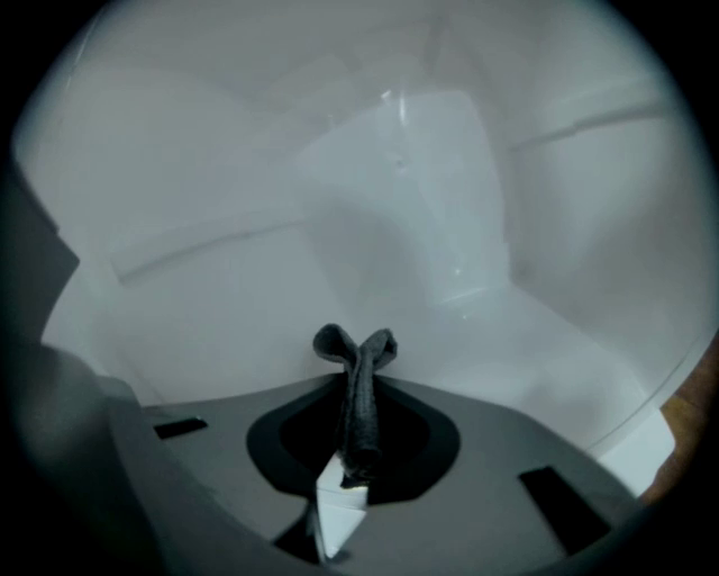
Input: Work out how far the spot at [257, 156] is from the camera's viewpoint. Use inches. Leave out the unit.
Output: 4.6
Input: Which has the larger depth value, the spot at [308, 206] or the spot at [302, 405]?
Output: spot at [308, 206]
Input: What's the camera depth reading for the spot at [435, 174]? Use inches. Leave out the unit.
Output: 4.7
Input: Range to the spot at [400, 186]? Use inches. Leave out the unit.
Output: 5.1
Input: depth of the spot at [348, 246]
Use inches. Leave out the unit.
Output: 6.1
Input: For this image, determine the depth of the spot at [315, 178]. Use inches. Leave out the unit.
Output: 5.2
